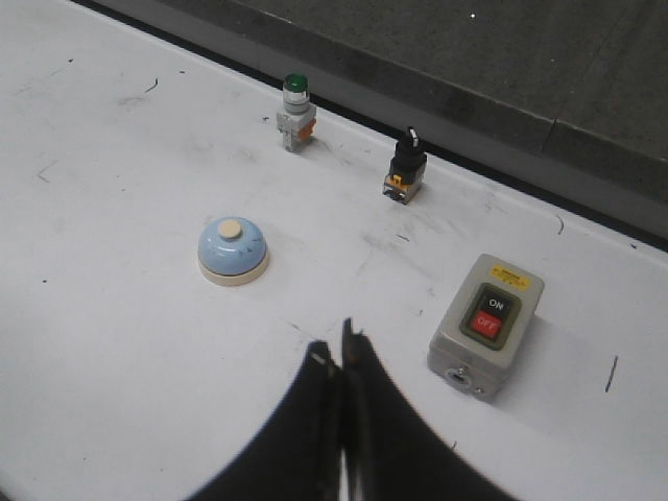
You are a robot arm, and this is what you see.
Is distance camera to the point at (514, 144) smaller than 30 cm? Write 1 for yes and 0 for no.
0
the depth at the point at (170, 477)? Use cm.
Approximately 34.5 cm
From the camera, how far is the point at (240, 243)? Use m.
Approximately 0.435 m
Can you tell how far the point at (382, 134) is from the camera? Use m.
Approximately 0.603 m
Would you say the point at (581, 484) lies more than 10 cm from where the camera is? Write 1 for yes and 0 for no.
1
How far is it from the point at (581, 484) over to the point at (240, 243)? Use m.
Approximately 0.309 m
